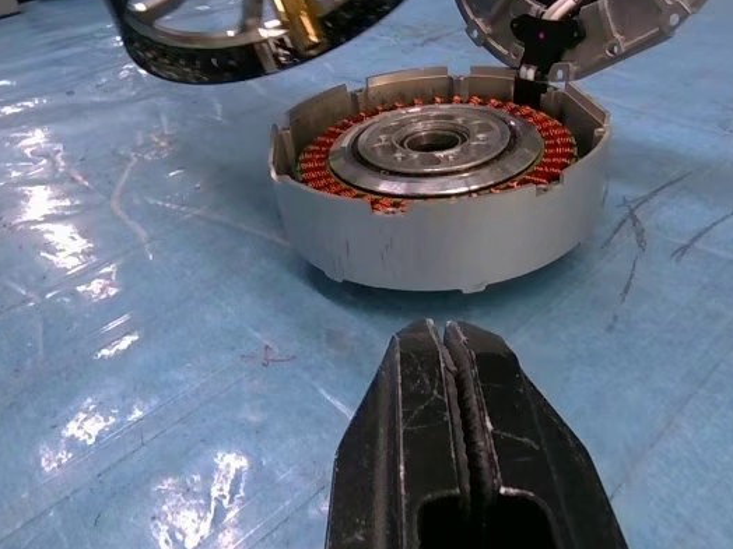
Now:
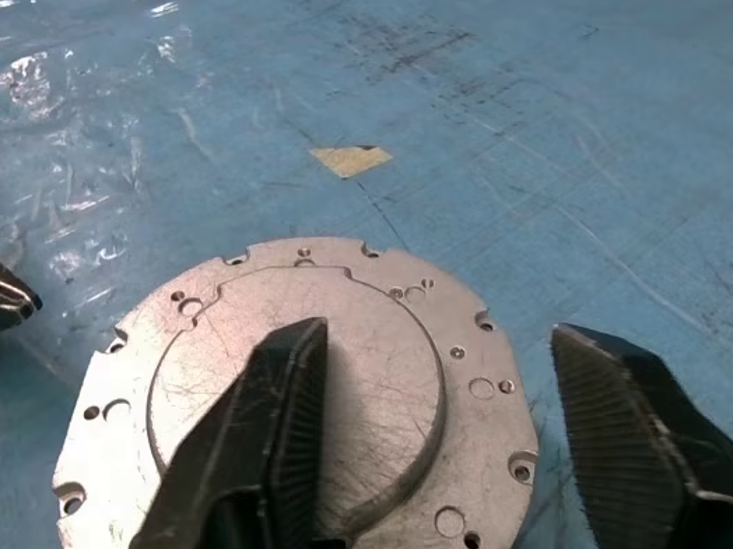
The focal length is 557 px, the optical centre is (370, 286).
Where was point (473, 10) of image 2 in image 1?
hidden
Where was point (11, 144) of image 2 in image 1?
[110, 113]
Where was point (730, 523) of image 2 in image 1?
on the gripper
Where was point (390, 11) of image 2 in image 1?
[413, 19]
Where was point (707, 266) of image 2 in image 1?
[716, 104]
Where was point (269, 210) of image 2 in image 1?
hidden
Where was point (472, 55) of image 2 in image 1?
hidden
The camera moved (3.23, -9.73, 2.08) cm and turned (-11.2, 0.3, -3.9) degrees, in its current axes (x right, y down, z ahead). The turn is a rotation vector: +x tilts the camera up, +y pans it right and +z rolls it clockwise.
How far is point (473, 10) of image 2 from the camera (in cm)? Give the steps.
In image 1: hidden, so can't triangulate
Depth ≈ 32.0 cm
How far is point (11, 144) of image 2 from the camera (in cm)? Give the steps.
In image 1: (110, 113)
Lens distortion: small
With the camera's turn undone = (110, 113) rotated by (11.2, -0.3, 3.9) degrees = (100, -36)
Disparity in y = -36 - 144 = -180 px
Pixels from centre = -36 - 286 = -322 px
Depth = (focal length · move down - pixels from centre · move ahead) / disparity = (557 · (-9.73) - (-322) · 2.08) / (-180) = (-5419.61 - (-669.76)) / (-180) = -4749.85 / (-180) = 26.4 cm
